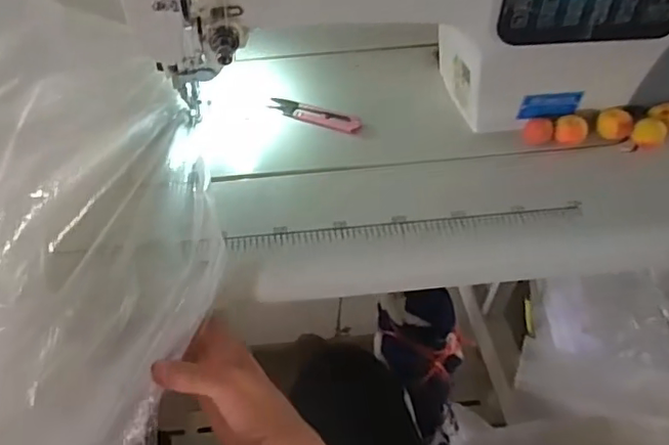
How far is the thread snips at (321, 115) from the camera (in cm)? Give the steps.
Edge pixels: (269, 103), (361, 129)
True span ≈ 9.8 cm
Apparent span = √((361 - 269)² + (129 - 103)²) = 96 px
Focal length ≈ 580 px
Distance from the camera = focal length × true span / apparent span = 580 × 9.8 / 96 = 59.2 cm
